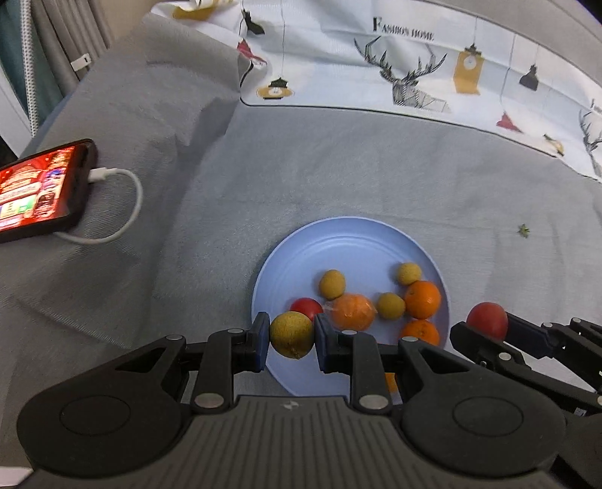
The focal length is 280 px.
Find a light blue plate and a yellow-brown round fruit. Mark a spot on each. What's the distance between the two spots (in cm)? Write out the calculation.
Light blue plate: at (364, 248), depth ≈ 29.5 cm
Yellow-brown round fruit: at (291, 330), depth ≈ 12.8 cm
Gap across the image ≈ 8.7 cm
Depth gap = 29.5 - 12.8 = 16.7 cm
Total distance = √(gap across the image² + depth gap²) = √(8.7² + 16.7²) = 18.8 cm
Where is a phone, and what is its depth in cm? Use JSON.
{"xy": [55, 197], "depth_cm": 14.1}
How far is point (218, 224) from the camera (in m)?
0.304
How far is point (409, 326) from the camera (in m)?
0.245
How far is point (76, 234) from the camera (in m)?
0.147
